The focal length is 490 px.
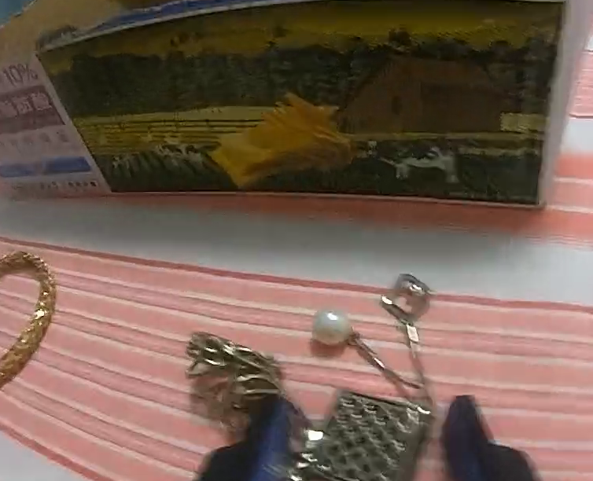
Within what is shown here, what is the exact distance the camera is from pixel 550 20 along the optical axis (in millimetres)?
113

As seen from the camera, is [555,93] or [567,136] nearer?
[555,93]

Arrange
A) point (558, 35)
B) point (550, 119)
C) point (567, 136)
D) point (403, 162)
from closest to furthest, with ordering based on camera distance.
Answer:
point (558, 35)
point (550, 119)
point (403, 162)
point (567, 136)

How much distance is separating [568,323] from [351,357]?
0.224 feet

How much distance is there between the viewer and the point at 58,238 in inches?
8.22

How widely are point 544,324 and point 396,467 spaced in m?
0.07

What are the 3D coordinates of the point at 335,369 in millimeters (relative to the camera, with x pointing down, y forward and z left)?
(38, 138, -11)

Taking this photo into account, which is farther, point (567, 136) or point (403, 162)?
point (567, 136)

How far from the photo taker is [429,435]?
0.12 meters

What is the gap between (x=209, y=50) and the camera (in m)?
0.15

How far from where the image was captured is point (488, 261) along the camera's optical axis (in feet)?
0.50

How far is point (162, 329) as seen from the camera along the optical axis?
16.1 cm

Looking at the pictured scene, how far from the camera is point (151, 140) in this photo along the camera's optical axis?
18.7 centimetres

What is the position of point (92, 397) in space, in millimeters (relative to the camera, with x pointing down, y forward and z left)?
(51, 148, 71)

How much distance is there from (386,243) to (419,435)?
0.07 meters

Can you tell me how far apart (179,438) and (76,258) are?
10.2 cm

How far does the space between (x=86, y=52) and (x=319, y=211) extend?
109mm

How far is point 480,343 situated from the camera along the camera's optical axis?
0.13 metres

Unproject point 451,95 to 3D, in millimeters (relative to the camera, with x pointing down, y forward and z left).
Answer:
(-46, 141, -47)

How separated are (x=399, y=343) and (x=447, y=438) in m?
0.04

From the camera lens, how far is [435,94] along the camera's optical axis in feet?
0.47

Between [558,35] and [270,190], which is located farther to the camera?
[270,190]

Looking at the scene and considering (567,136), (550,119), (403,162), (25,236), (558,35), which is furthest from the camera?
(25,236)
